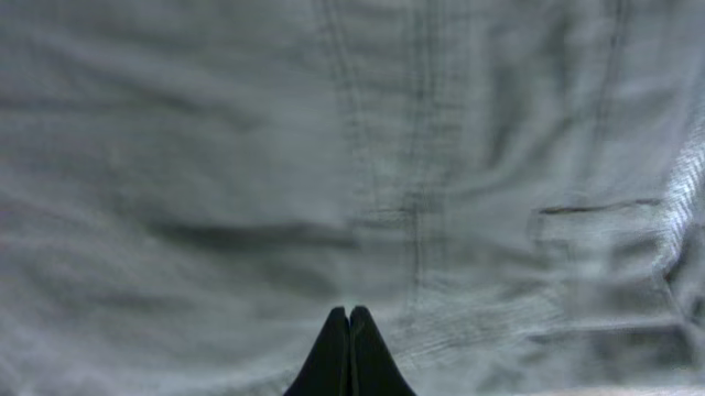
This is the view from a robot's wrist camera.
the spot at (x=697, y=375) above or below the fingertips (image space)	below
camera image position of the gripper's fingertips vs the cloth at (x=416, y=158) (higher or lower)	lower
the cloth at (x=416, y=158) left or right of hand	right
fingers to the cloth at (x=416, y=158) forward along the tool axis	5 cm
